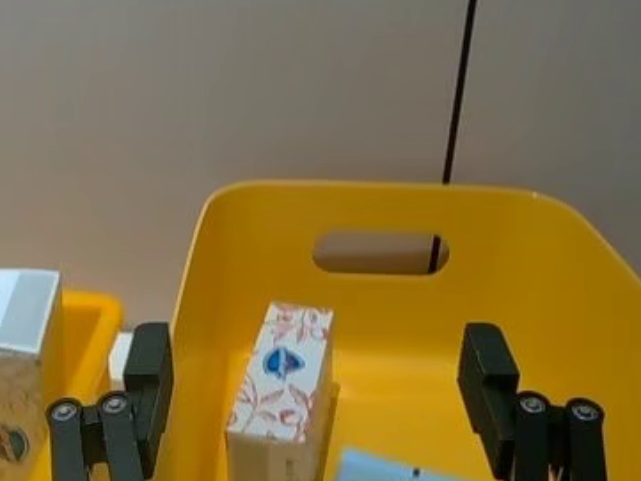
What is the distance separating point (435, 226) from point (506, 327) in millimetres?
78

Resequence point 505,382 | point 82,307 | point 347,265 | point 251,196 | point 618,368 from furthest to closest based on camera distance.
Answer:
point 347,265 > point 251,196 > point 82,307 > point 618,368 > point 505,382

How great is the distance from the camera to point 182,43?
0.363 meters

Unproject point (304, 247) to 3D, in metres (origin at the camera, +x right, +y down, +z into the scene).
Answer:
(-0.010, 0.004, 0.408)

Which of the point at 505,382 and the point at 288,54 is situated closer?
the point at 505,382

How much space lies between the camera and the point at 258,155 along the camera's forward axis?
397 millimetres

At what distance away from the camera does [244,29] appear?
14.20 inches

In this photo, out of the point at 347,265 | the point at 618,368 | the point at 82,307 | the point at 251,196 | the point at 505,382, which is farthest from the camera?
the point at 347,265

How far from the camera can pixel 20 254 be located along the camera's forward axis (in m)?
0.428

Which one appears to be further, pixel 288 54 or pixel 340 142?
pixel 340 142

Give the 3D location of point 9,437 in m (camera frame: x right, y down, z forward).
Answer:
(-0.133, 0.084, 0.293)

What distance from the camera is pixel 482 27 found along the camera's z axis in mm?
364

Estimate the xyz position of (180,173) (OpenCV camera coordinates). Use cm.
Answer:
(-8.2, -4.0, 40.2)

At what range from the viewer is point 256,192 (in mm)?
388

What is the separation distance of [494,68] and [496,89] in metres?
0.012

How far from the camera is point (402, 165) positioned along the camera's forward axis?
403mm

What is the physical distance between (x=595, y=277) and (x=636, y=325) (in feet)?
0.136

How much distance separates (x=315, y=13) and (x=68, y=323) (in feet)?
0.674

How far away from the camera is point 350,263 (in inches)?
17.04

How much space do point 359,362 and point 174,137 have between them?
0.179 m

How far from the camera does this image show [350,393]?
1.394ft

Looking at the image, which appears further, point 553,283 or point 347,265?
point 347,265

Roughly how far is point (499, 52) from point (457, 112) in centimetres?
3.9
